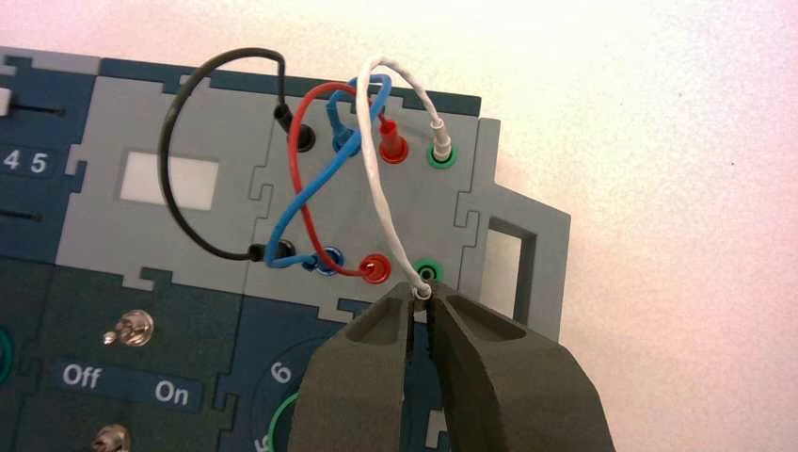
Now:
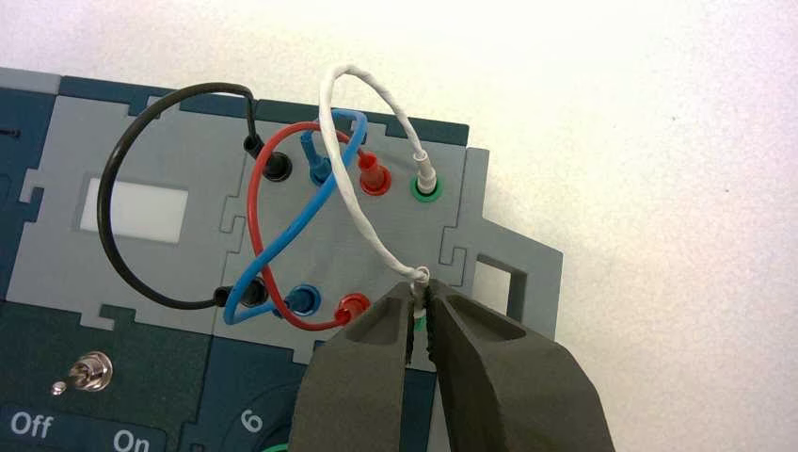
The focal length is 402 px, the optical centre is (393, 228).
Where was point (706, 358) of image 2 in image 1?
[711, 325]
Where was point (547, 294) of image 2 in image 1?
[556, 253]
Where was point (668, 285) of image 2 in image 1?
[674, 256]
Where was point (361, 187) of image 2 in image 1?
[381, 156]
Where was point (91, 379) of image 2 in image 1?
[135, 334]
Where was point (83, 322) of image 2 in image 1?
[125, 284]
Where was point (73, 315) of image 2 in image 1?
[116, 278]
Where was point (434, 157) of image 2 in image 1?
[449, 126]
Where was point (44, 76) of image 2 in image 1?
[85, 59]
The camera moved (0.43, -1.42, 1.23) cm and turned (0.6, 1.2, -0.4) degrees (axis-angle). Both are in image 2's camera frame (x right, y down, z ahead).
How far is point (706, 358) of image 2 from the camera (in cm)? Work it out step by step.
Match in image 1: (711, 325)
Lens distortion: small
Corrected for the turn = (711, 325) rotated by (-0.6, -1.2, 0.4) degrees = (698, 330)
Shift in y = 330 - 358 = -28 px
Pixels from centre = 330 - 228 = 102 px
Depth = (focal length · move down - pixels from centre · move ahead) / shift = (402 · (-1.42) - 102 · 1.23) / (-28) = (-570.84 - 125.46) / (-28) = -696.3 / (-28) = 24.9 cm
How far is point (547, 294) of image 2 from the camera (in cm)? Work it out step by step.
Match in image 1: (556, 253)
Lens distortion: small
Corrected for the turn = (556, 253) rotated by (-0.6, -1.2, 0.4) degrees = (546, 258)
Shift in y = 258 - 294 = -36 px
Pixels from centre = 258 - 228 = 30 px
Depth = (focal length · move down - pixels from centre · move ahead) / shift = (402 · (-1.42) - 30 · 1.23) / (-36) = (-570.84 - 36.9) / (-36) = -607.74 / (-36) = 16.9 cm
